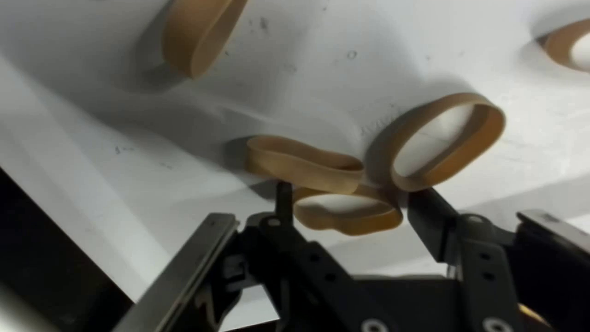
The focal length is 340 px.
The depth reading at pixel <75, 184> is 18.0 cm.
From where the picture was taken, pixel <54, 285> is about 22.1 cm away.
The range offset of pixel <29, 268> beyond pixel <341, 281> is 13.1 cm.
